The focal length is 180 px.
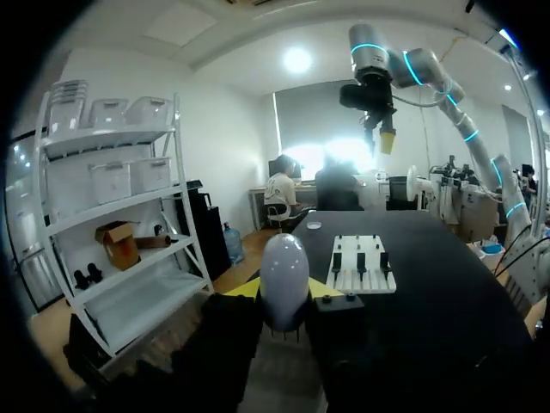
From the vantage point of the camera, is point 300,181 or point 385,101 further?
point 300,181

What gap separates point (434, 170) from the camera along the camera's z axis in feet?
5.852

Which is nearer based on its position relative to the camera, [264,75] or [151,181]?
[151,181]

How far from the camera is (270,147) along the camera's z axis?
3.291m

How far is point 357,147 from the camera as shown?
2664mm

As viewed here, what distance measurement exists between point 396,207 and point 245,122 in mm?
2556

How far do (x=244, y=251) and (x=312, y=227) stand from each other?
1.670 meters

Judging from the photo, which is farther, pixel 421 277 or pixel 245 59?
pixel 245 59

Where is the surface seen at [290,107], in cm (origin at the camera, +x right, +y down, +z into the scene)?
(14.0, -187.5, 293.5)

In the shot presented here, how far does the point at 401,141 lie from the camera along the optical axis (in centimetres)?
234.1

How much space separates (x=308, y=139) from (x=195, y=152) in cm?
191.0

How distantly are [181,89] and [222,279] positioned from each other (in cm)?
223.4

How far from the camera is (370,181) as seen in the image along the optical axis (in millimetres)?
2422

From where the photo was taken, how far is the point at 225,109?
2285 mm

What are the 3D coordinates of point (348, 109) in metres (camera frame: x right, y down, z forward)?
(1.093, -1.689, 2.555)

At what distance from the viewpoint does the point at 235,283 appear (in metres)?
1.588

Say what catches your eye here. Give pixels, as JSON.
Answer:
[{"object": "case", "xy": [284, 274]}]

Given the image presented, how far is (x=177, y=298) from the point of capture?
3.725ft
